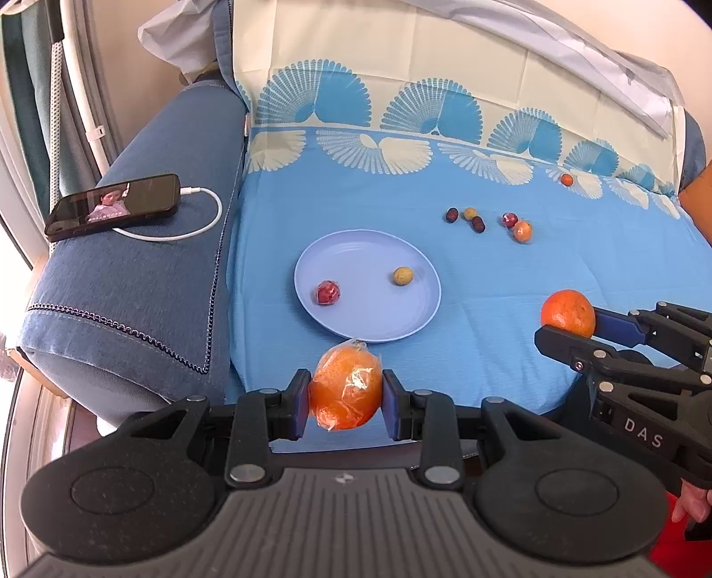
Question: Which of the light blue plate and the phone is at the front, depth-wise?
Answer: phone

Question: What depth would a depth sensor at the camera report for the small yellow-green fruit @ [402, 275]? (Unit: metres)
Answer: 0.459

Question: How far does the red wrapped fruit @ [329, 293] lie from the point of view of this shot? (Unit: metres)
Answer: 0.424

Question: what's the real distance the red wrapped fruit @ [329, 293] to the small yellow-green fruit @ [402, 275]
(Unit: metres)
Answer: 0.110

